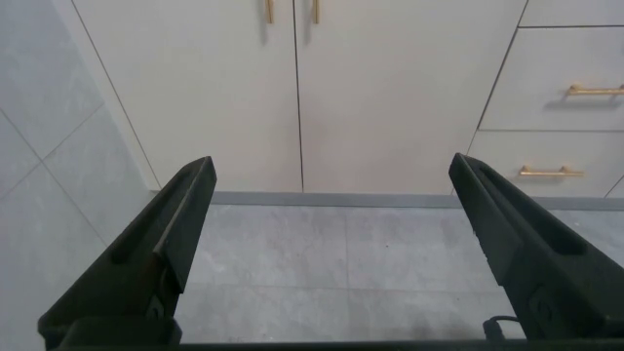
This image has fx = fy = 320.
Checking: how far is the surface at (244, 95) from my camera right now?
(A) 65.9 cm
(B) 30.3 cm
(A)

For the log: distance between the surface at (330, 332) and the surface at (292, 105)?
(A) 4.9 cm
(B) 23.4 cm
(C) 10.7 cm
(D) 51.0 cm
(D)

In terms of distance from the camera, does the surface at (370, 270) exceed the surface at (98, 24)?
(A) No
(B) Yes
(B)

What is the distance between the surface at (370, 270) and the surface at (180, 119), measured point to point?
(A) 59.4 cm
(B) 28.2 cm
(A)

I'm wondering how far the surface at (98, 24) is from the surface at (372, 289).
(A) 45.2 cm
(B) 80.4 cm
(B)

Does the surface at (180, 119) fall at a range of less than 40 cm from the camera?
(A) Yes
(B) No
(B)

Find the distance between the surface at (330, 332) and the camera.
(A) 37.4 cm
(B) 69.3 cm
(B)

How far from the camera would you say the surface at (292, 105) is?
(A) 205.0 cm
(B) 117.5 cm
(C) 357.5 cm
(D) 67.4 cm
(D)

